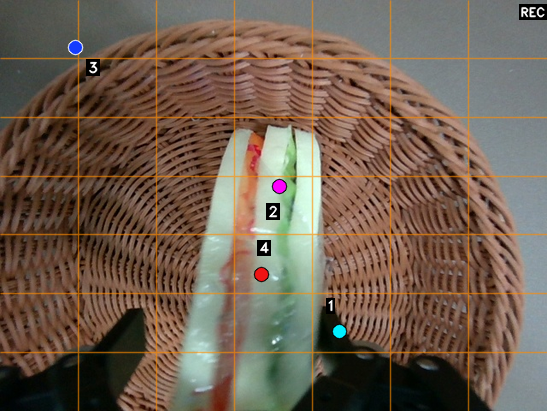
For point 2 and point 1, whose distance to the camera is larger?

Farther: point 2

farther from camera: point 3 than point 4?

Yep

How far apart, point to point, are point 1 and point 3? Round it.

They're about 9 inches apart.

